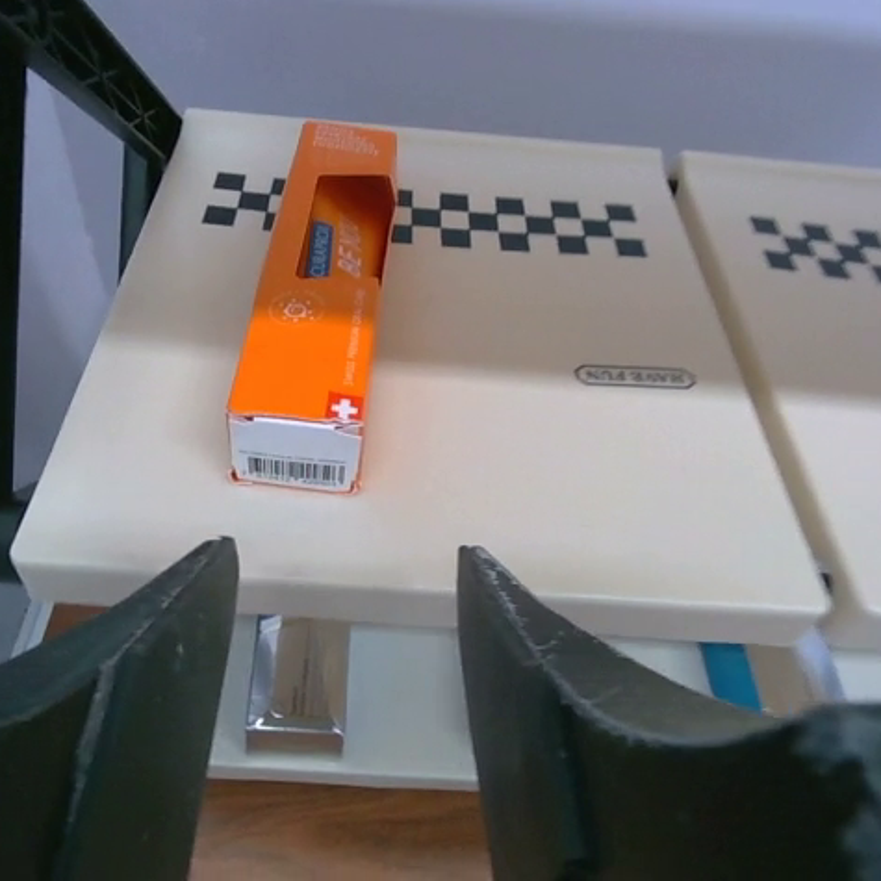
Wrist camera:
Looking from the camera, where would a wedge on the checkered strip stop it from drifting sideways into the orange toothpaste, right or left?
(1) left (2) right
(1) left
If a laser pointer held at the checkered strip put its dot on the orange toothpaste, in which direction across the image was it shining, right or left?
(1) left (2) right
(1) left
